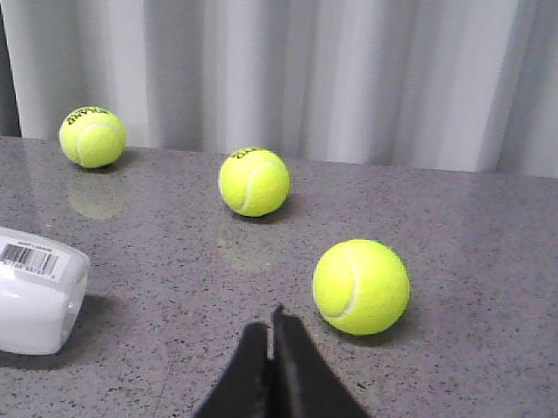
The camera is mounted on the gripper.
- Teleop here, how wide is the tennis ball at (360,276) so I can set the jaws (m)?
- 0.066 m
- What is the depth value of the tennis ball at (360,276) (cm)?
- 36.8 cm
